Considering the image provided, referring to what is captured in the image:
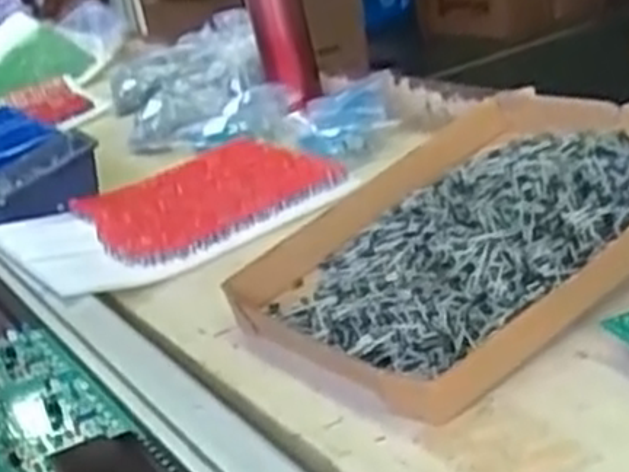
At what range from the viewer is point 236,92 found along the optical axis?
4.155 ft

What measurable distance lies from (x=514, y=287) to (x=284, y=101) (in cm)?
59.9

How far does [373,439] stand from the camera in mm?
581

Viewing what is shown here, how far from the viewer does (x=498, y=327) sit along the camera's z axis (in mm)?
614

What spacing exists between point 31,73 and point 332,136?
3.394ft

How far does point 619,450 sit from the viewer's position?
0.521m

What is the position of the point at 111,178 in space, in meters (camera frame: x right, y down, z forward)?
(-0.243, -0.068, 1.162)

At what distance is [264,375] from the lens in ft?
2.253

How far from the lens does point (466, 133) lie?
85.4cm

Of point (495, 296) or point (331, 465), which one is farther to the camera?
point (495, 296)

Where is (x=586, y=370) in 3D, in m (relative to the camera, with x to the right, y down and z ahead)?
(0.161, 0.082, 0.599)

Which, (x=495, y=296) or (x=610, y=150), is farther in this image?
(x=610, y=150)

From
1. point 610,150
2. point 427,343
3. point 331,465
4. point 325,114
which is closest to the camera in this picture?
point 331,465

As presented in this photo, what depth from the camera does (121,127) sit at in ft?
4.696

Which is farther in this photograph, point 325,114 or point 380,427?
point 325,114

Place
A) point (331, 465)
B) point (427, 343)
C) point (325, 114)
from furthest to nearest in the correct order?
1. point (325, 114)
2. point (427, 343)
3. point (331, 465)

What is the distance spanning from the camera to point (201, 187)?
1.024m

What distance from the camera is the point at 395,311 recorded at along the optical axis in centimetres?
65.5

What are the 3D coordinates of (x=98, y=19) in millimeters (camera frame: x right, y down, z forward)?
(-428, -422, 1944)

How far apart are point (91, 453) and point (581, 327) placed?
1.161ft

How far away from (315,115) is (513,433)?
2.036ft

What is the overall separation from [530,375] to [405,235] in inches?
6.54

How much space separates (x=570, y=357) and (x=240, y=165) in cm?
52.9
